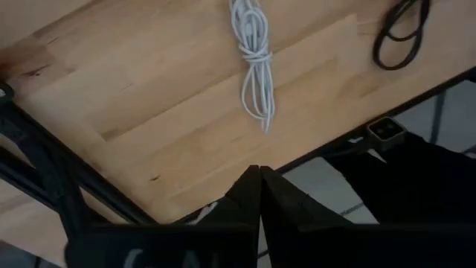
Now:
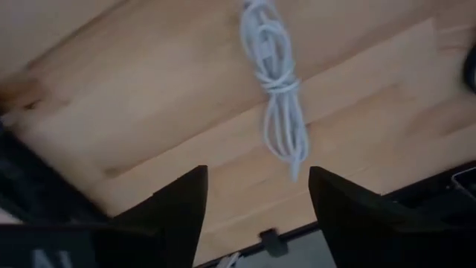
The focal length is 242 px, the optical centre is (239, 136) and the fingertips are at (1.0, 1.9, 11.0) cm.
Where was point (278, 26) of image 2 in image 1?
[259, 11]
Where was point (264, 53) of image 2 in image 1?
[247, 32]
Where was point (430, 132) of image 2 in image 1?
[353, 95]
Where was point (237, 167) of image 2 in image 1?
[219, 126]
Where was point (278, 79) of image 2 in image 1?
[257, 52]
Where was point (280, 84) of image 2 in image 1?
[258, 55]
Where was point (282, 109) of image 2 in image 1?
[258, 75]
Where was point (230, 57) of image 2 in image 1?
[216, 35]
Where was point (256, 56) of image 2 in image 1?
[242, 33]
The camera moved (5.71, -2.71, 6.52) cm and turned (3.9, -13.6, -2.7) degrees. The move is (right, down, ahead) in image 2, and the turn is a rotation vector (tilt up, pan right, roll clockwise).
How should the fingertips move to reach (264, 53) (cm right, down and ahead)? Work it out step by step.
In image 1: (247, 32)
Lens distortion: small
Corrected for the turn = (247, 32) rotated by (-3.9, 13.6, 2.7) degrees = (310, 49)
Disparity in x = 310 - 264 = 46 px
Pixels from centre = 310 - 239 = 71 px
Depth = (focal length * move right - pixels from centre * move ahead) / disparity = (242 * 5.71 - 71 * 6.52) / 46 = (1381.82 - 462.92) / 46 = 918.9 / 46 = 20.0 cm
Right of the camera = (x - centre x) * depth / focal length = (264 - 239) * 20.0 / 242 = 2.1 cm
Down from the camera = (y - centre y) * depth / focal length = (53 - 136) * 20.0 / 242 = -6.9 cm
From the fingertips = (right, down, depth) - fingertips = (2.1, -6.9, 20.0) - (1.0, 1.9, 11.0) = (1.1, -8.8, 9.0) cm
Between the fingers? no
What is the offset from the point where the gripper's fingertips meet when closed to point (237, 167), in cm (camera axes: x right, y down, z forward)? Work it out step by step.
In image 1: (219, 126)
Lens distortion: small
Corrected for the turn = (219, 126) rotated by (-3.9, 13.6, 2.7) degrees = (277, 143)
Disparity in x = 277 - 237 = 40 px
Pixels from centre = 277 - 239 = 38 px
Depth = (focal length * move right - pixels from centre * move ahead) / disparity = (242 * 5.71 - 38 * 6.52) / 40 = (1381.82 - 247.76) / 40 = 1134.06 / 40 = 28.4 cm
Right of the camera = (x - centre x) * depth / focal length = (237 - 239) * 28.4 / 242 = -0.2 cm
Down from the camera = (y - centre y) * depth / focal length = (167 - 136) * 28.4 / 242 = 3.6 cm
From the fingertips = (right, down, depth) - fingertips = (-0.2, 3.6, 28.4) - (1.0, 1.9, 11.0) = (-1.2, 1.7, 17.4) cm
Between the fingers? no
